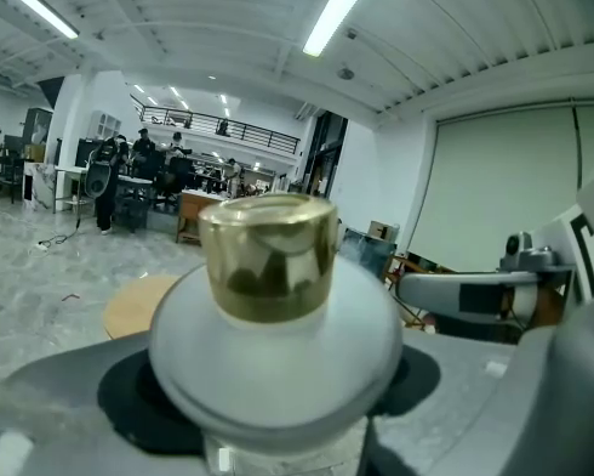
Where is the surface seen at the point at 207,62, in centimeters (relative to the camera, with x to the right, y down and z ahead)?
(-117.1, -248.5, 174.3)

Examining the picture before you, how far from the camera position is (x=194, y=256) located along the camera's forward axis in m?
1.98

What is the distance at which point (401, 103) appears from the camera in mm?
2125

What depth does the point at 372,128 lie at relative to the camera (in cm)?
273.7

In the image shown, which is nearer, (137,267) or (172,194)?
(137,267)

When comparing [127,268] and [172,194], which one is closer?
[127,268]

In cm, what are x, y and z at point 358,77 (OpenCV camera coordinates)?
(85.9, -203.4, 185.6)

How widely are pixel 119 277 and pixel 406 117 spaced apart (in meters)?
3.77

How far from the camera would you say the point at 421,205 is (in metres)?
2.06

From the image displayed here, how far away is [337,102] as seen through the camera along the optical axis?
94.68 inches

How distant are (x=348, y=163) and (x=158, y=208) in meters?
3.65

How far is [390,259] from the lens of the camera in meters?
2.09

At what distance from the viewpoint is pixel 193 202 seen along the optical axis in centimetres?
205.6

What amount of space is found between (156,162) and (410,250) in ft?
13.49

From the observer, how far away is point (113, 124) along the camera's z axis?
2651 millimetres

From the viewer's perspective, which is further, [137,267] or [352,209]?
[352,209]

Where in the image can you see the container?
(272, 349)

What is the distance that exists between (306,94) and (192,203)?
2.24m
